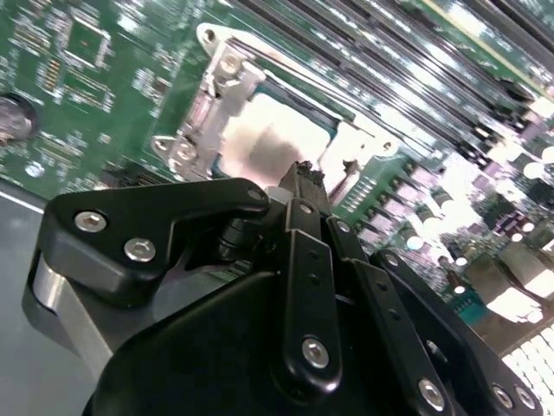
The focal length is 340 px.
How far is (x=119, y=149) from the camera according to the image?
17.0cm

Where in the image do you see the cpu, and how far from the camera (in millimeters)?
[275,130], 155 millimeters

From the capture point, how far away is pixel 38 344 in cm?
26.3

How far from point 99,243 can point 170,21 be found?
0.110 meters

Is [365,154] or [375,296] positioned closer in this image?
[375,296]

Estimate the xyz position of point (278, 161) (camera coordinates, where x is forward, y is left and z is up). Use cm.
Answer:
(16.2, -0.1, 2.1)

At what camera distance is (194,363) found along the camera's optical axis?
60 mm

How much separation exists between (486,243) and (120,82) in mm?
209

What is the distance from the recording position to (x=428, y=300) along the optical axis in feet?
0.350

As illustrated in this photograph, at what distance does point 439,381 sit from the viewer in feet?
0.233

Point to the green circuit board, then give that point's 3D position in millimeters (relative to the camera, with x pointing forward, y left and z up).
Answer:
(78, 78), at (153, 89, 57)

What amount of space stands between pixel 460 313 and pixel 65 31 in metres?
0.259

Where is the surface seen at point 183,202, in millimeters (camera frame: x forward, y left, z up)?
(95, 25, 1)

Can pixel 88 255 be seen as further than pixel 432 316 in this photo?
No

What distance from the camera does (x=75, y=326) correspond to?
7.2 centimetres

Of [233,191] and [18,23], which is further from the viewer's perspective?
[18,23]

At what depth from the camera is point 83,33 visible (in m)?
0.144

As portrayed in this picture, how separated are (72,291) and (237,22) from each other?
11.8 cm

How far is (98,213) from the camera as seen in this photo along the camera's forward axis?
0.078 meters
